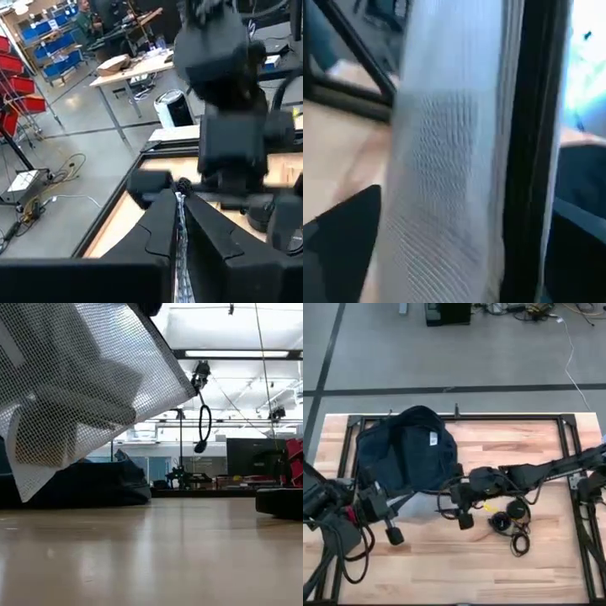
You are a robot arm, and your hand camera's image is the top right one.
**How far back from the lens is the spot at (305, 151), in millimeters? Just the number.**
428

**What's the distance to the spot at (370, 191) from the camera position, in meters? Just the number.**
0.094

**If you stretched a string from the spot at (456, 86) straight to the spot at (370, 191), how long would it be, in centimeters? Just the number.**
4.7

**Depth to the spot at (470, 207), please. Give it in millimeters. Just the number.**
79

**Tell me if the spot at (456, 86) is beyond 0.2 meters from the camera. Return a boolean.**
False

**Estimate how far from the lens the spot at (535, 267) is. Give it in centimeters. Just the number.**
7.4

